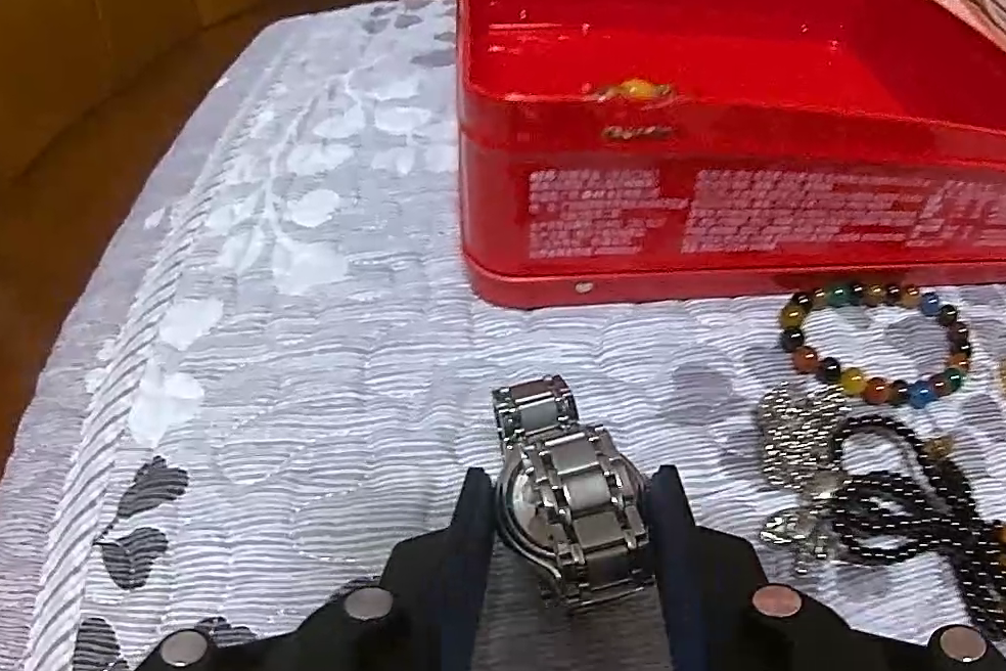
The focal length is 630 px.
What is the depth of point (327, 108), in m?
0.262
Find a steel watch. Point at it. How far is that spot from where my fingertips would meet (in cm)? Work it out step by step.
Where the fingertips would meet: at (570, 486), depth: about 13.1 cm
Steel watch: at (570, 505), depth: about 10.6 cm
Ahead = object depth - fingertip depth = 10.6 - 13.1 = -2.5 cm
Right of the fingertips: about 0.0 cm
Down from the fingertips: about -0.3 cm
Total distance = sqrt(ahead^2 + right^2 + down^2) = sqrt((-2.5)^2 + 0.0^2 + (-0.3)^2) = 2.5 cm
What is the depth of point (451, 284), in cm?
19.2
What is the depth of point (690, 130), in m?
0.147
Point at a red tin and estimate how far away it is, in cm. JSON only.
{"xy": [775, 198], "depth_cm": 16.7}
